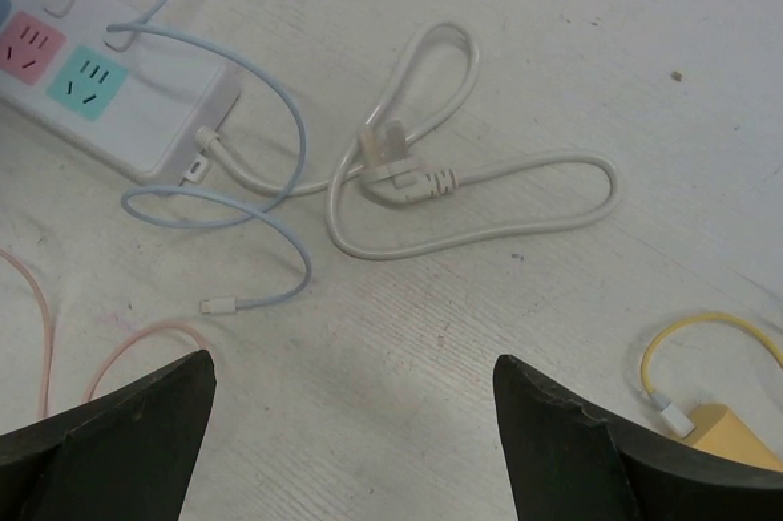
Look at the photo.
- In standard pixel coordinates, does the yellow plug at (721, 433) have a smaller x-coordinate than the power strip at (132, 108)?
- no
- Would pushing the power strip at (132, 108) to the right, as seen from the camera, move it toward the yellow plug at (721, 433)?
- yes
